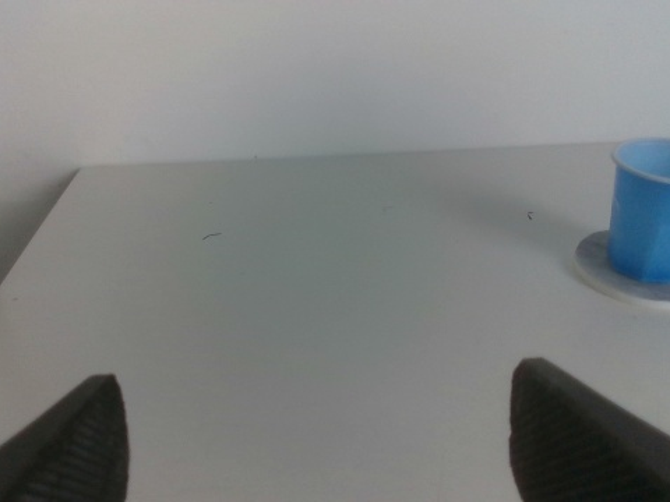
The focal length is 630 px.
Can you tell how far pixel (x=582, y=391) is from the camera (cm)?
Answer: 10.3 centimeters
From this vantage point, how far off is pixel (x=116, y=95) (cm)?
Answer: 60.5 centimeters
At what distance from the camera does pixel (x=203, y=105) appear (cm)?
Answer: 61.6 centimeters
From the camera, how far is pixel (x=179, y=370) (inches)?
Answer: 14.9 inches
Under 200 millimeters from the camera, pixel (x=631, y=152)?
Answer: No
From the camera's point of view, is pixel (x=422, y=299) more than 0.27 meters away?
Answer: Yes
